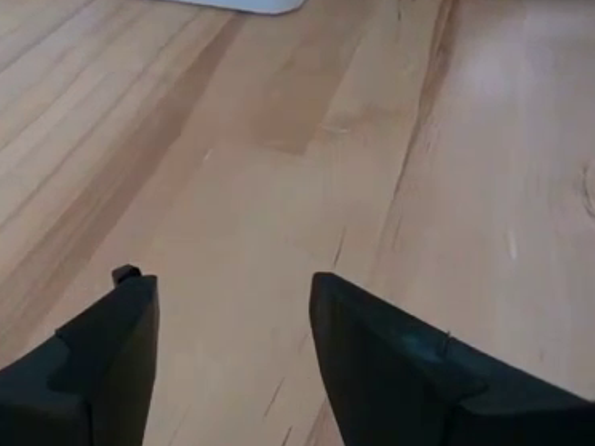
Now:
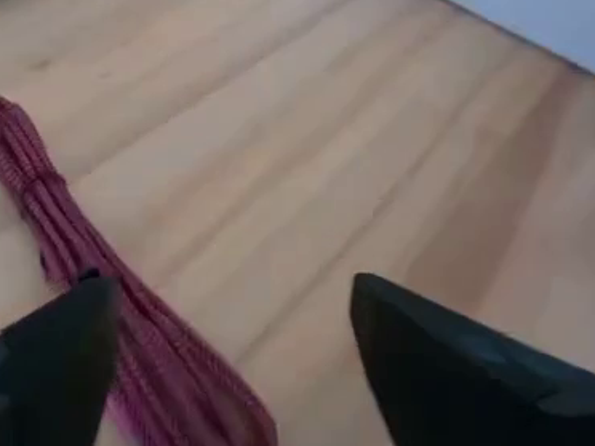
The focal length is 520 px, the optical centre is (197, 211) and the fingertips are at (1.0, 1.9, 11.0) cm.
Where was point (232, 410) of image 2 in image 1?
out of view
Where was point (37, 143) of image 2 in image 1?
out of view
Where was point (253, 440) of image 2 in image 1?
out of view
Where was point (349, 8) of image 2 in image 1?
[67, 24]
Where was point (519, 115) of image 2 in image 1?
[193, 56]
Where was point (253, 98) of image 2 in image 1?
out of view
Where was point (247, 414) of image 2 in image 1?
out of view
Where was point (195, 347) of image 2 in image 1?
out of view
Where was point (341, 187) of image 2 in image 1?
[45, 145]
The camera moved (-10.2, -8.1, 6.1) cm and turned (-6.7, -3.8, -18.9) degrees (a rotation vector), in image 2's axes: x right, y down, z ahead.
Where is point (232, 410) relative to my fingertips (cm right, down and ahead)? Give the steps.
Match in image 1: out of view, so can't triangulate
Depth by eye: about 14.9 cm
Right of the camera = (x - centre x) * depth / focal length = (232 - 197) * 14.9 / 520 = 1.0 cm
Down from the camera = (y - centre y) * depth / focal length = (410 - 211) * 14.9 / 520 = 5.7 cm
Offset = (right, down, depth) - fingertips = (1.0, 5.7, 14.9) - (1.0, 1.9, 11.0) = (0.0, 3.8, 3.9) cm
Between the fingers? no
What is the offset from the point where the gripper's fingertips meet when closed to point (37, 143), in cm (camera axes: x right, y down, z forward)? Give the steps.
Match in image 1: out of view, so can't triangulate
Depth by eye: about 20.1 cm
Right of the camera = (x - centre x) * depth / focal length = (37 - 197) * 20.1 / 520 = -6.2 cm
Down from the camera = (y - centre y) * depth / focal length = (143 - 211) * 20.1 / 520 = -2.6 cm
Offset = (right, down, depth) - fingertips = (-6.2, -2.6, 20.1) - (1.0, 1.9, 11.0) = (-7.2, -4.5, 9.1) cm
Between the fingers? no
